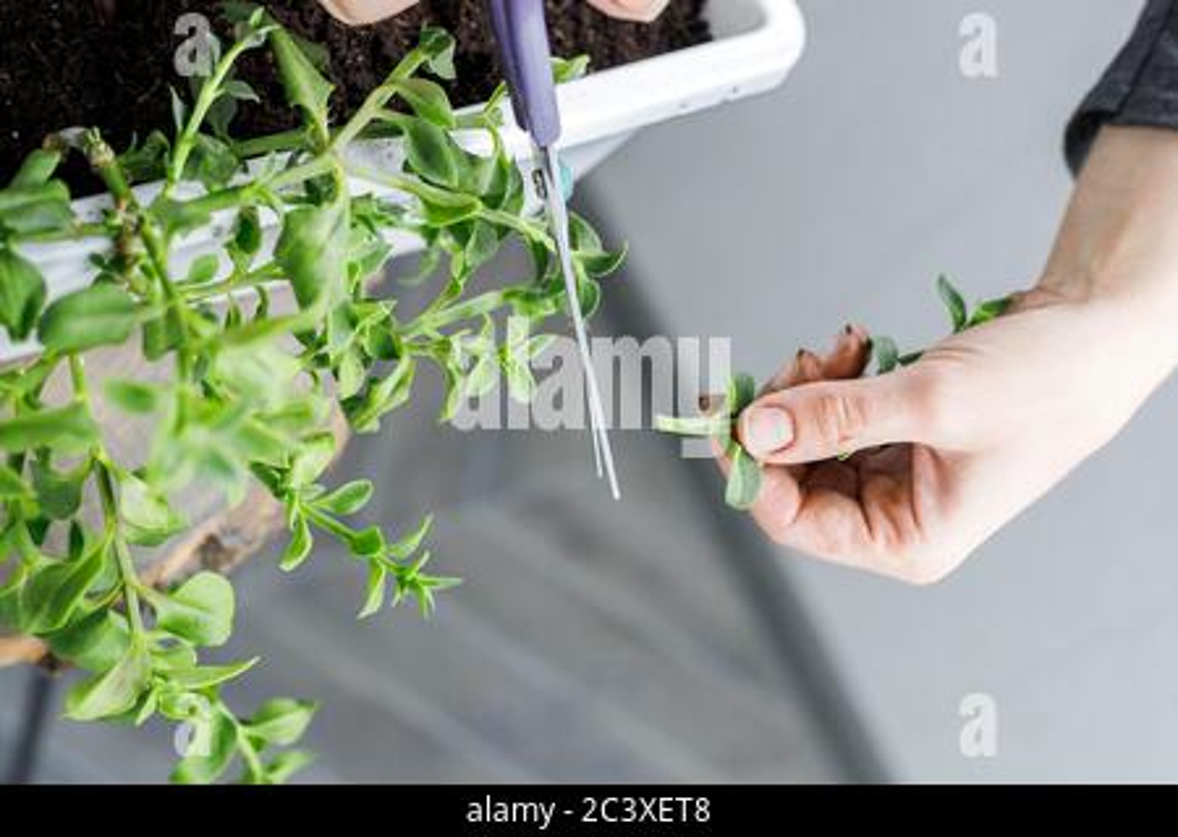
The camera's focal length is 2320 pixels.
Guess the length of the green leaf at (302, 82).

1.3 inches

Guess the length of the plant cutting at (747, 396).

4.9 inches

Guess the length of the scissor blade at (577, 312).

4.3 inches

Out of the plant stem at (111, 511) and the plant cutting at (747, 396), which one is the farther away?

the plant cutting

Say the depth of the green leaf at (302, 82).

26.9 inches

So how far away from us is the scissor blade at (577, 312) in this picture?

28.5 inches

